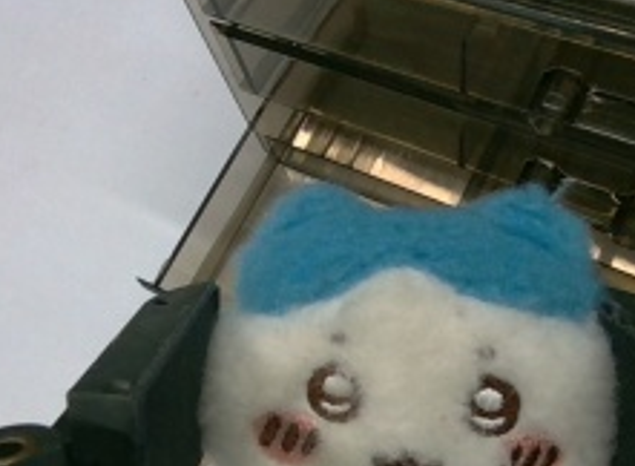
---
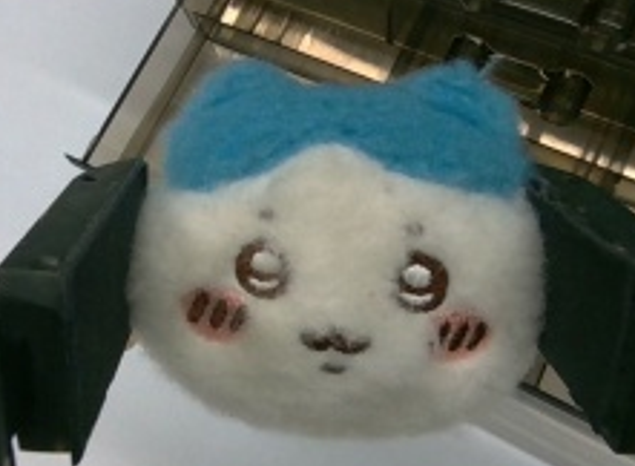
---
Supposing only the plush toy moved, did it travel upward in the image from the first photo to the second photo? Yes.
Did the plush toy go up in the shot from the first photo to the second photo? Yes.
